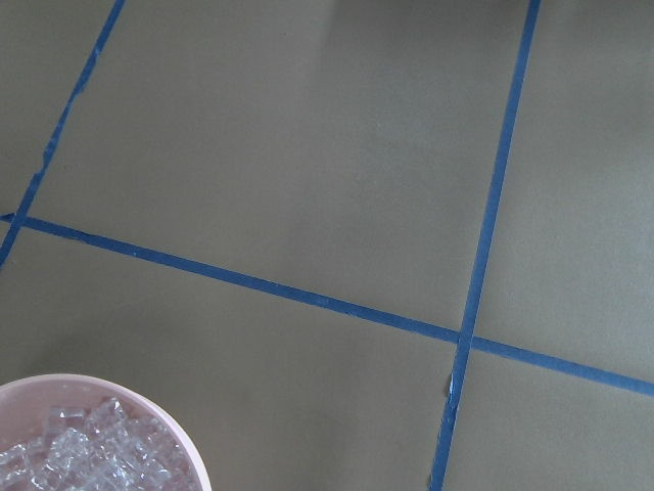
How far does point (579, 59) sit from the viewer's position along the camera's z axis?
1.460 feet

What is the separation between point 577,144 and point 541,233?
9.3 cm

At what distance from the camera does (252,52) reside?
1.497 feet

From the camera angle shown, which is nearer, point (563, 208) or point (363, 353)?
point (363, 353)

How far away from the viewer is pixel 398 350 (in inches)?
15.08

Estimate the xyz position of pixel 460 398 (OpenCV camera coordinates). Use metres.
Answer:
(0.104, 0.122, 0.373)

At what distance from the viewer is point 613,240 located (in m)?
0.401

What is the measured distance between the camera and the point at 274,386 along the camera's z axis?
1.243 feet

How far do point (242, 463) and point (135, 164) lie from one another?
0.899 feet

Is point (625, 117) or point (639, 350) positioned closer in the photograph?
point (639, 350)

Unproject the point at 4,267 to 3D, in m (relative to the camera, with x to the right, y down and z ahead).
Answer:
(-0.281, 0.020, 0.409)

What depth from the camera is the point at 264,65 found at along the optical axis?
0.452 m

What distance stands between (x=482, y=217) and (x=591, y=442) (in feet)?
0.637

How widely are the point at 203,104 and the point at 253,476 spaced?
32.5 centimetres

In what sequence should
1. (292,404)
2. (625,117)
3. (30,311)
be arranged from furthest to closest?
1. (625,117)
2. (30,311)
3. (292,404)

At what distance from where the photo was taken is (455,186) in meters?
0.416

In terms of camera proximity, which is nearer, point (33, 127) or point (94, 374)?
point (94, 374)

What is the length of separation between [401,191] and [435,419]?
7.50 inches

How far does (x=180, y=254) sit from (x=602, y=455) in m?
0.374

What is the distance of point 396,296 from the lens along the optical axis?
0.394 m

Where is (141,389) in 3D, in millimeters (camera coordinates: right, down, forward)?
(-150, 117, 381)

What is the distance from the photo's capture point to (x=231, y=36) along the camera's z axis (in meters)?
0.462

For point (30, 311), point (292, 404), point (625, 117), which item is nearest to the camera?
point (292, 404)
